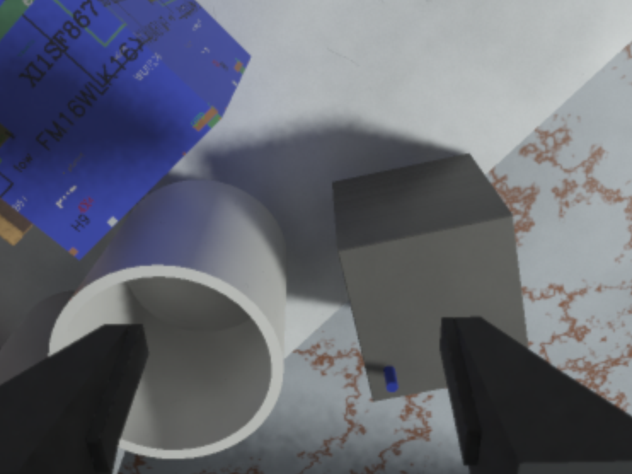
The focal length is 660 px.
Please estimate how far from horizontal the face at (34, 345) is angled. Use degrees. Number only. 89
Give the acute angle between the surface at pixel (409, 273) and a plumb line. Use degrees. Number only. 90
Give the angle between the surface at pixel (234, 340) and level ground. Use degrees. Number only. 89
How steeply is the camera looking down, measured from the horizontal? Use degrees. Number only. 64
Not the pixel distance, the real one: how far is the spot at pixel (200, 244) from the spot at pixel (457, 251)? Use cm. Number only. 9.2
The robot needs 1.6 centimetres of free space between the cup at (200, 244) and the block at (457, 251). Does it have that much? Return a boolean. True
